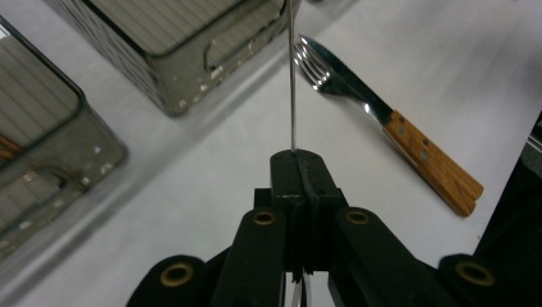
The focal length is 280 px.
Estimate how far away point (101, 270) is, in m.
0.174
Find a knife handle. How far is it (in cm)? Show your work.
Position in the image: (458, 188)
Endpoints: (390, 120), (475, 205)
Span in the image = √((475 - 390)² + (205 - 120)²) = 120 px
Real span ≈ 9.6 cm
Distance = focal length × real span / span in the image = 280 × 9.6 / 120 = 22.4 cm
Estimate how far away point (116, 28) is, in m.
0.144
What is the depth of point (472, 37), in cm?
29.9
